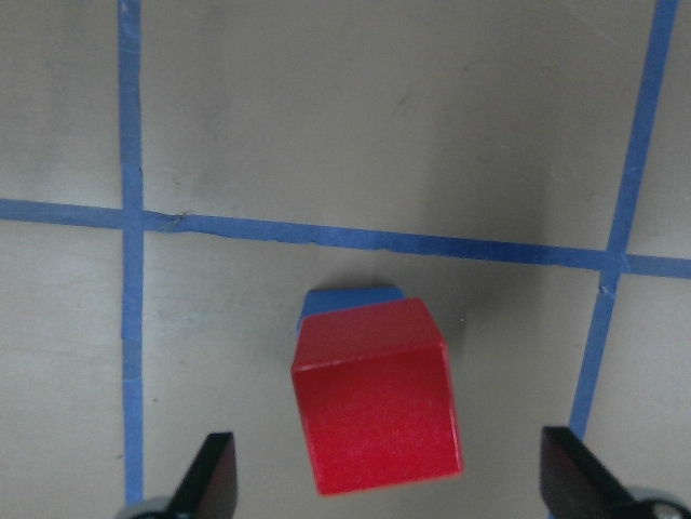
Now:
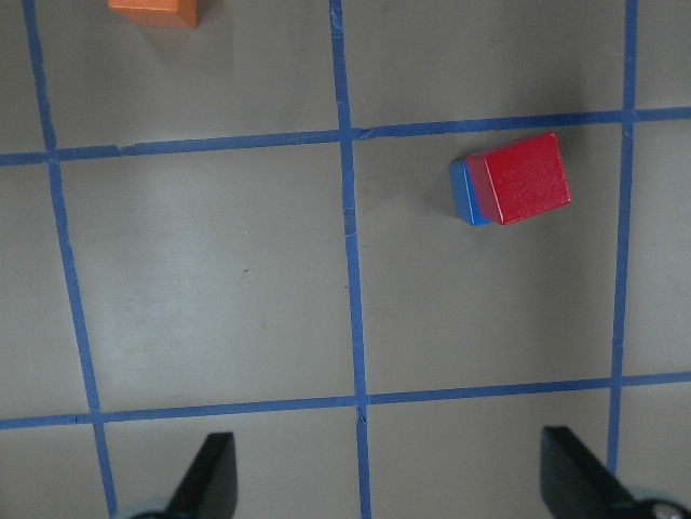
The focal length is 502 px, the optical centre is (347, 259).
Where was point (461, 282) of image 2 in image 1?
[307, 475]
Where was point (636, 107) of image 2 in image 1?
[628, 251]
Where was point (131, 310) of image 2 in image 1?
out of view
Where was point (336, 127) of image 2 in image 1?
[117, 204]
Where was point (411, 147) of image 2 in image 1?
[246, 257]
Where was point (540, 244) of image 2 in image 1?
hidden
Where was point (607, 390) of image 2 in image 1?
out of view
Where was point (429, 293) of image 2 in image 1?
[254, 484]
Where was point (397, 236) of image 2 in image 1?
[210, 393]
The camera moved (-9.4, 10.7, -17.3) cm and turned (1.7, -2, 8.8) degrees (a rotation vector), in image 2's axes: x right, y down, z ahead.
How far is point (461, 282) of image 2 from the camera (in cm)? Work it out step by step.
Match in image 1: (307, 475)
Lens distortion: small
With the camera's turn undone = (307, 475) rotated by (-1.7, 2, -8.8) degrees = (359, 495)
Parallax in y = 495 - 282 = 213 px
Pixels from centre = 495 - 259 = 236 px
Depth = (focal length × move down - pixels from centre × move ahead) / parallax = (502 × 10.7 - 236 × (-17.3)) / 213 = (5371.4 - (-4082.8)) / 213 = 9454.2 / 213 = 44.4 cm
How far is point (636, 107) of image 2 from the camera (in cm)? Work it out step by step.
Match in image 1: (628, 251)
Lens distortion: small
With the camera's turn undone = (628, 251) rotated by (-1.7, 2, -8.8) degrees = (648, 221)
Parallax in y = 221 - 107 = 114 px
Pixels from centre = 221 - 259 = -38 px
Depth = (focal length × move down - pixels from centre × move ahead) / parallax = (502 × 10.7 - (-38) × (-17.3)) / 114 = (5371.4 - 657.4) / 114 = 4714 / 114 = 41.4 cm
